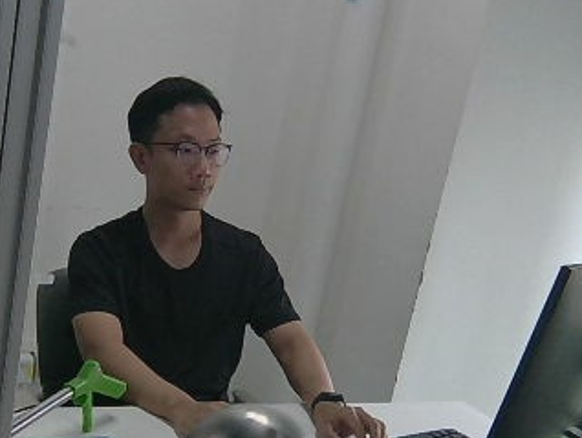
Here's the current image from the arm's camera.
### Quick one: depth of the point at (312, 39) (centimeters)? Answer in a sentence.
The range from the camera to the point at (312, 39) is 276 cm.

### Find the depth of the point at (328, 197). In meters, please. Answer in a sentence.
The point at (328, 197) sits 2.65 m from the camera.

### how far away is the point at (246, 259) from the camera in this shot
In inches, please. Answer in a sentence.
Seen from the camera, the point at (246, 259) lies at a depth of 72 in.

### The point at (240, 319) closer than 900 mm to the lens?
Nope

